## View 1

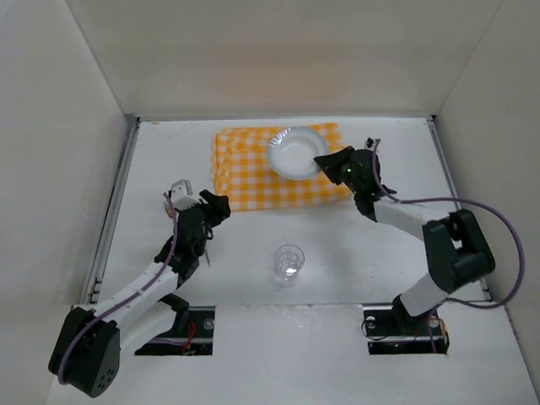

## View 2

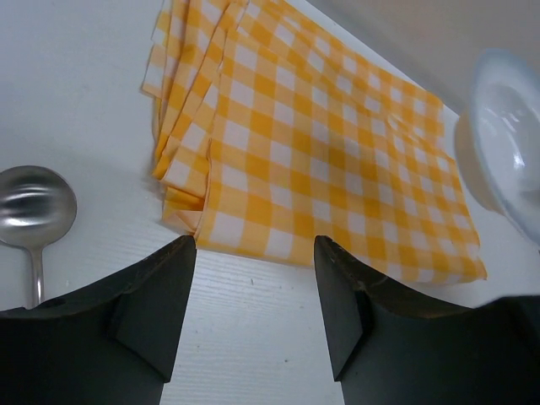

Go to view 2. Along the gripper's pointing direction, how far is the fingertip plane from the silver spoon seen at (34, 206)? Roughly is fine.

4 cm

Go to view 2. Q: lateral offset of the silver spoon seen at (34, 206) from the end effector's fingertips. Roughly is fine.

Left by 14 cm

